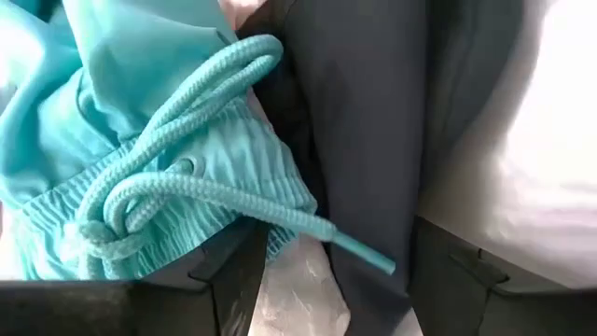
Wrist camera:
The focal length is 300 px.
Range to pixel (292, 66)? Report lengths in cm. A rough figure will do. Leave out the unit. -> 11
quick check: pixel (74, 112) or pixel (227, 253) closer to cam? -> pixel (227, 253)
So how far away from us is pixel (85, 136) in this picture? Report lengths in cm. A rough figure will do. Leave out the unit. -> 10
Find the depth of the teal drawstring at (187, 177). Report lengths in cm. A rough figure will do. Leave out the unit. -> 8
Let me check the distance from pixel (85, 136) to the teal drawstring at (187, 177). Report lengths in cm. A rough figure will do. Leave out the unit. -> 4
